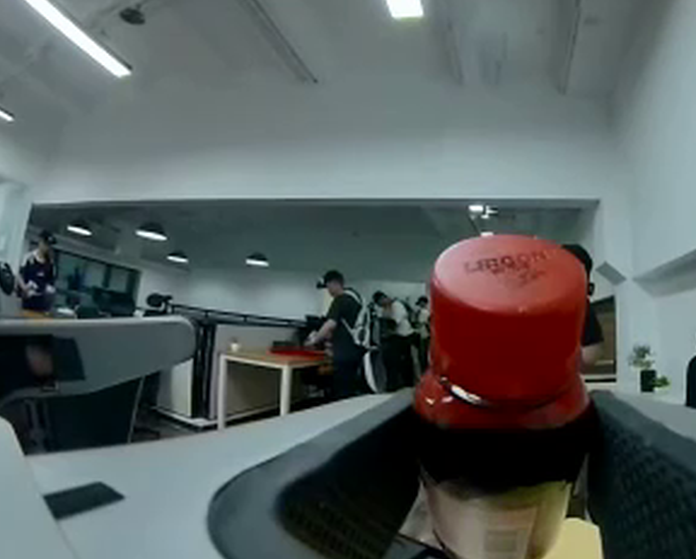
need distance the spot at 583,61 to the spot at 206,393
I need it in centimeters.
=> 437.0cm
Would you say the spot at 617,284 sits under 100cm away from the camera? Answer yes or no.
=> No
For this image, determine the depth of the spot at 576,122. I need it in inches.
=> 93.4in
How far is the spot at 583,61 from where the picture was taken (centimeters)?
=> 200.0cm
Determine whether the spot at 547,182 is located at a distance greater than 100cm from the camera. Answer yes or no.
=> Yes
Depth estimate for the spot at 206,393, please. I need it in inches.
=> 144.5in
